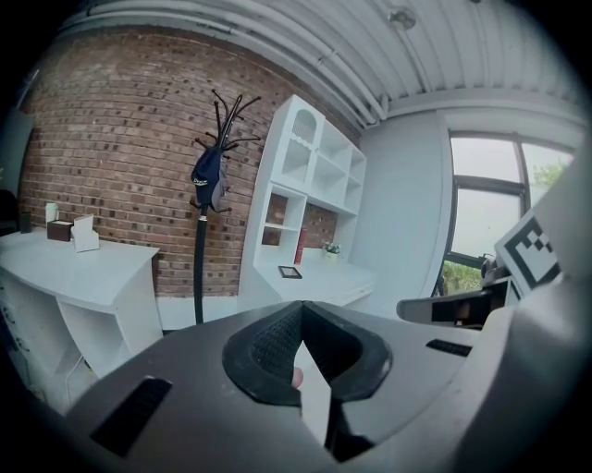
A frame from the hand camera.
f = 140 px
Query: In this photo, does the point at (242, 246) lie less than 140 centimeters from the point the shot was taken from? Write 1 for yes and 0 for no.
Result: 1
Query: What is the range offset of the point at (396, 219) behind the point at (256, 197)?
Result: How much farther the point at (396, 219) is than the point at (256, 197) from the camera: 33.6 centimeters.
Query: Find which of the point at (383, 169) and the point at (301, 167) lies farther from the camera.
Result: Between the point at (383, 169) and the point at (301, 167), the one lying at greater depth is the point at (383, 169).
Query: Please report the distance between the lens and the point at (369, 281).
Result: As far as I can tell, the point at (369, 281) is 103.5 centimeters from the camera.
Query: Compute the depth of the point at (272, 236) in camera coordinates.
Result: The photo places the point at (272, 236) at a depth of 118.1 centimeters.
